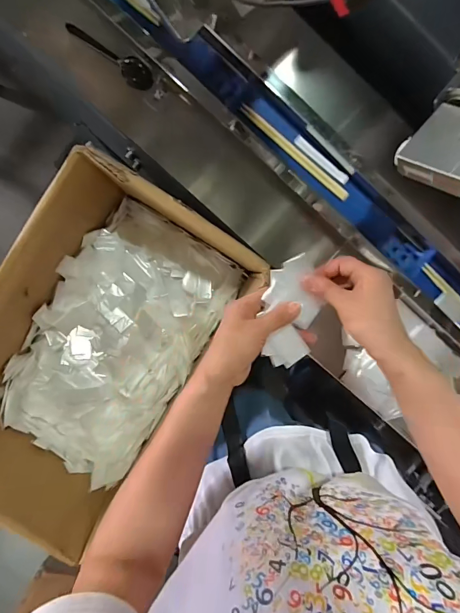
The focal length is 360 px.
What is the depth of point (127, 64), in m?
0.48
